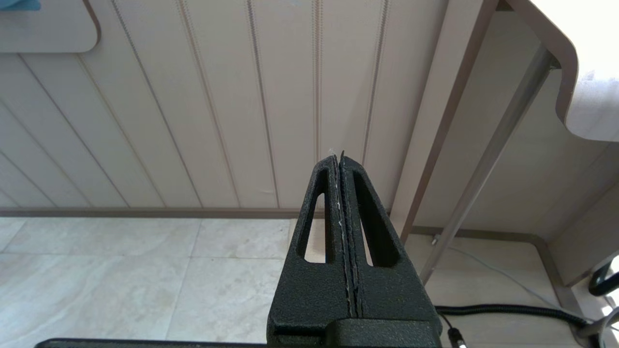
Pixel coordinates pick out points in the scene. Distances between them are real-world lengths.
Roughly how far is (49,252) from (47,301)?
0.578ft

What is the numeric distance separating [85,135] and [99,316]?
489 mm

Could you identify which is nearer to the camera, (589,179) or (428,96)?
(428,96)

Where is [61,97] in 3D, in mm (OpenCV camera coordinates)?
(-590, -189, 740)

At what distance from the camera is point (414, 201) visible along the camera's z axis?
682 millimetres

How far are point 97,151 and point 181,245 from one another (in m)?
0.360

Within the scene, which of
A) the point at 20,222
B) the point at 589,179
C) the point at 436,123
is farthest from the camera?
the point at 20,222

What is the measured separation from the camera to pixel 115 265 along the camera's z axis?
95.4cm

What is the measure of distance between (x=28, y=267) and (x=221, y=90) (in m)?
0.851

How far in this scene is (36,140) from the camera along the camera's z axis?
83.9cm

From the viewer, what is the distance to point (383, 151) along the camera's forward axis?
2.783 ft

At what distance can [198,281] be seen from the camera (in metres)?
0.913

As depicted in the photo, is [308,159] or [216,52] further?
[308,159]

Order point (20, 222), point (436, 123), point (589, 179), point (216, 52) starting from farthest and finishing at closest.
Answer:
point (20, 222) > point (589, 179) > point (216, 52) > point (436, 123)

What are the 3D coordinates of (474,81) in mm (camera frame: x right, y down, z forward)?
(342, -201, 664)

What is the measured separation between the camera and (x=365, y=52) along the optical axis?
65.2 cm

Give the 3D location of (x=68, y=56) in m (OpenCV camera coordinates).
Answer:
(-0.513, -0.255, 0.664)

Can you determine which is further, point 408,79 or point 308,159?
point 308,159

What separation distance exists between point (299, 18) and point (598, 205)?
0.889 metres

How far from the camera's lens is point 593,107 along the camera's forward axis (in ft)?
0.858

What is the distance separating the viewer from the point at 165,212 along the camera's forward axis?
1058mm

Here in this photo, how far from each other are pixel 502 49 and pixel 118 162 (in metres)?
0.984

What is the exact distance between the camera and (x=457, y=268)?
0.938 metres
